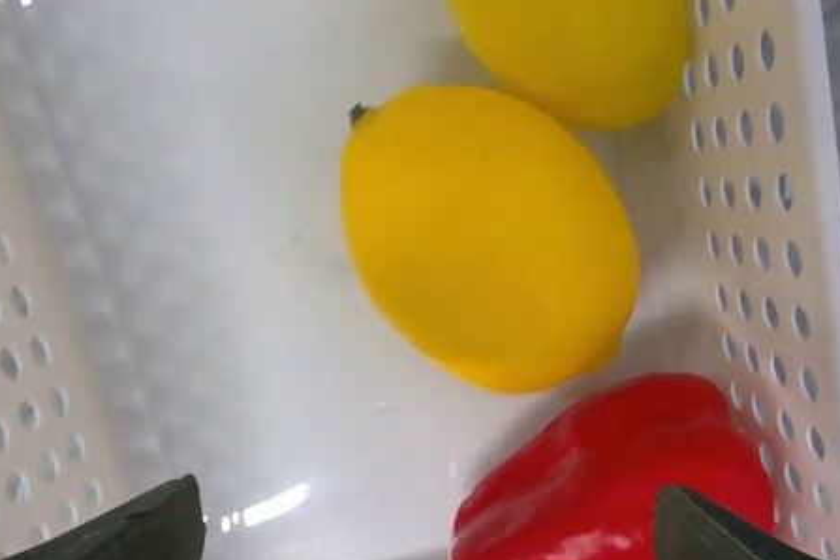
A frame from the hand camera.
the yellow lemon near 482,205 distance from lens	8 inches
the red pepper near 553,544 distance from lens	8 inches
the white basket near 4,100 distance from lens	9 inches
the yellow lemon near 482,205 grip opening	3 inches
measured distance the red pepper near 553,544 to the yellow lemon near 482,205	3 inches
